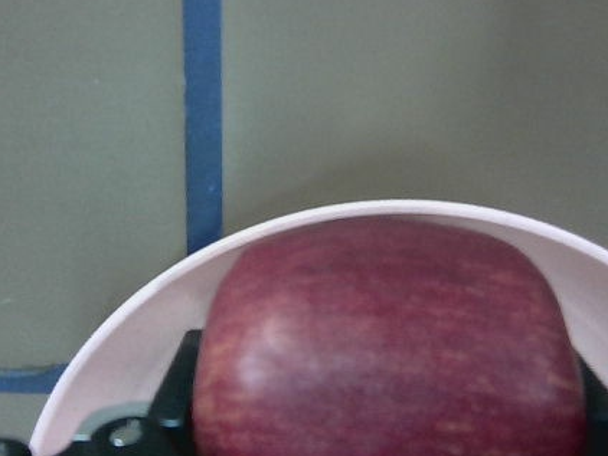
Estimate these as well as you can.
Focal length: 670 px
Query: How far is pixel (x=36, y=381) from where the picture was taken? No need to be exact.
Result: 0.20 meters
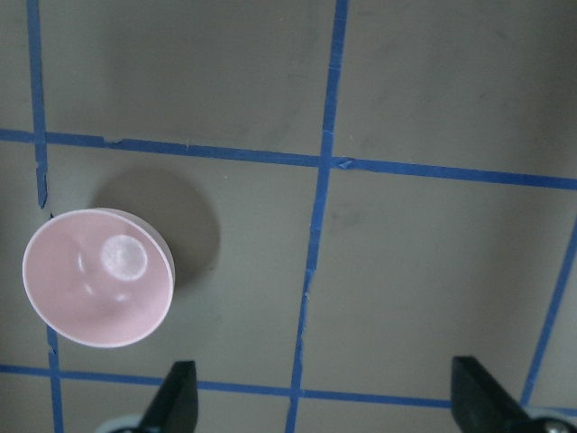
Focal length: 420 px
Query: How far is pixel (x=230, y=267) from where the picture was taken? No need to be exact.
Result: 0.39 meters
